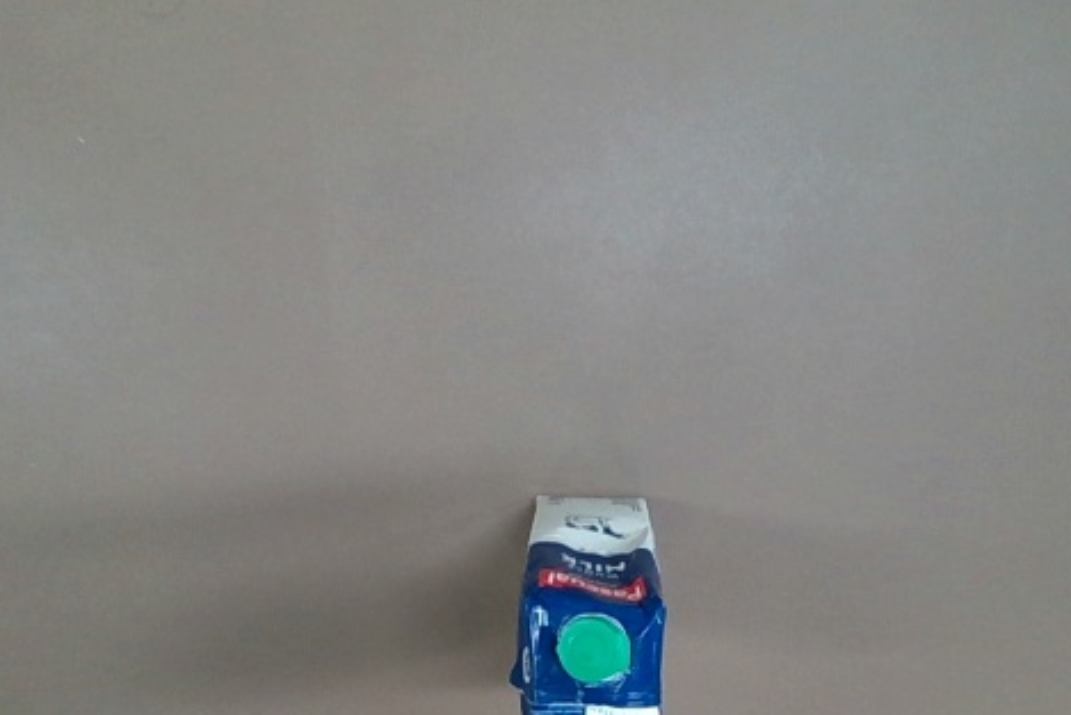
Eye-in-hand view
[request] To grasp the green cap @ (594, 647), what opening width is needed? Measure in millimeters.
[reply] 36 mm
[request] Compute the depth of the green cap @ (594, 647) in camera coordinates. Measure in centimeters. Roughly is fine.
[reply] Around 43 cm.
